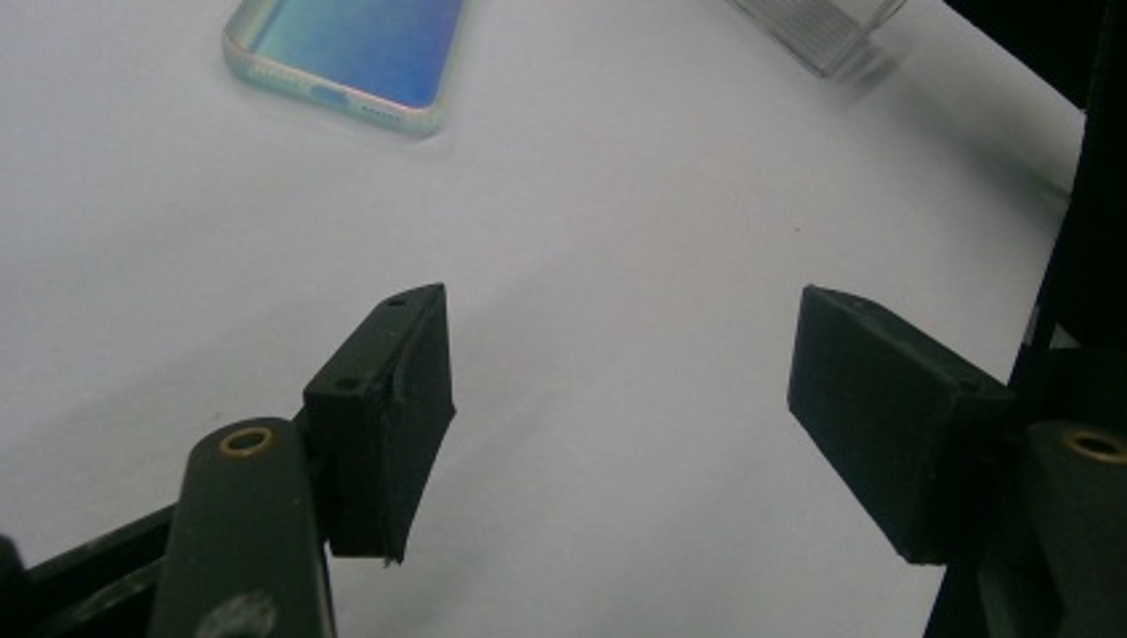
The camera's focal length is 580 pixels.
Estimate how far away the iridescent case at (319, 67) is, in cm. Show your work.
Actual size ≈ 7.4 cm
Opposite edges: (232, 67), (445, 67)
Size in the image = 445 - 232 = 213 px
Depth = focal length × actual size / size in the image = 580 × 7.4 / 213 = 20.2 cm
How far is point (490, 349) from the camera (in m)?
0.18
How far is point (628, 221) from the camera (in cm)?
22.2
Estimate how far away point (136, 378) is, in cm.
14.0
